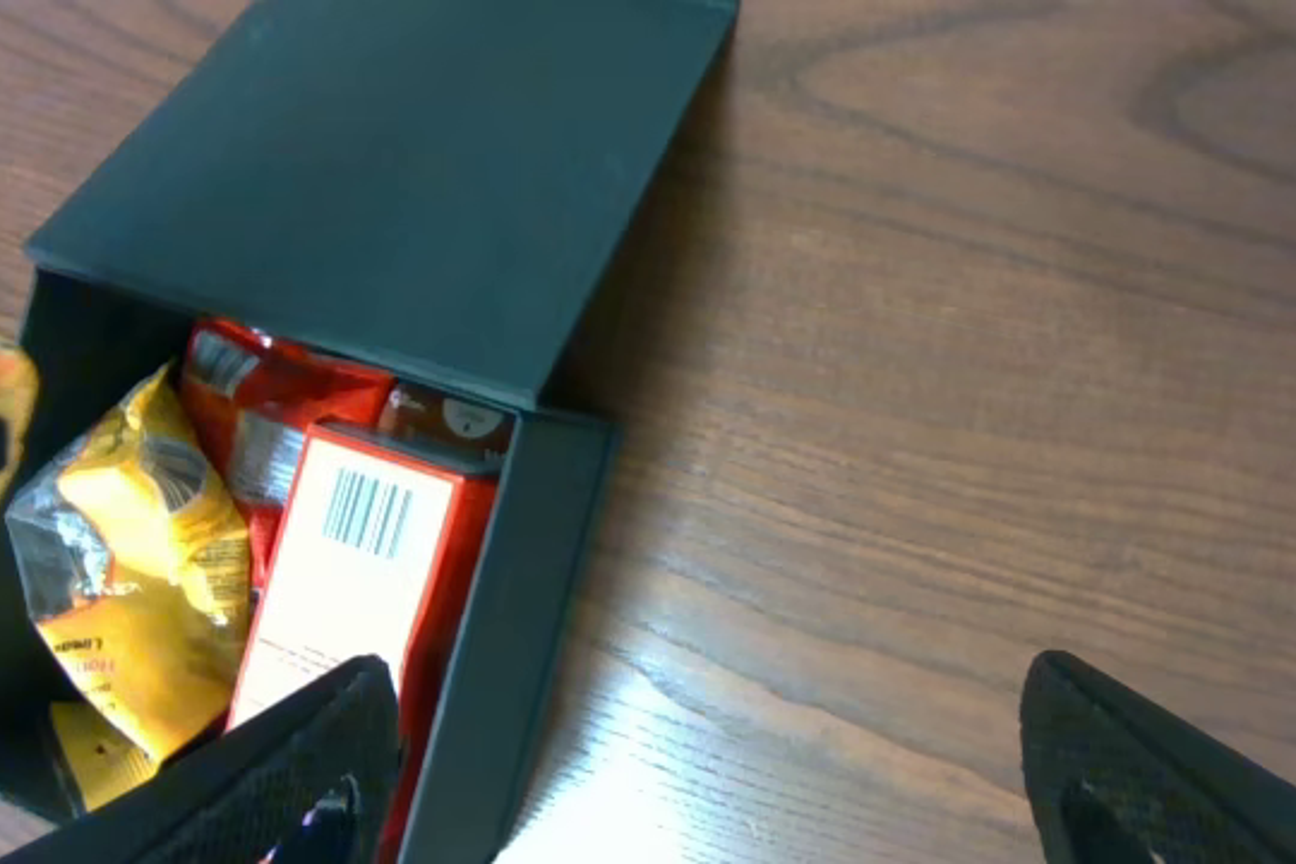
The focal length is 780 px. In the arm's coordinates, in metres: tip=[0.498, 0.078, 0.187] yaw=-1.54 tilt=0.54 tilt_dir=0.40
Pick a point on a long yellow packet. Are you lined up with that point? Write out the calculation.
Long yellow packet: pixel (126, 529)
Where the gripper would land: (812, 560)
Gap right in the picture ≈ -0.225 m
Gap up in the picture ≈ 0.011 m
Picture right, in the arm's axes = (cos(yaw), sin(yaw)) = (cos(-1.54), sin(-1.54)) = (0.031, -1.000)
Picture up, in the arm's axes = (-sin(yaw), cos(yaw)) = (1.000, 0.031)
Move = gap right × picture right + gap up × picture up = -0.225 × (0.031, -1.000) + 0.011 × (1.000, 0.031) = (0.004, 0.225) m
New position = tip + move = (0.498, 0.078) + (0.004, 0.225) = (0.502, 0.303) m
Length of the move = √(0.004² + 0.225²) = 0.225 m
Lined up (within 0.02 m)? 0.225 ≥ 0.02, so no
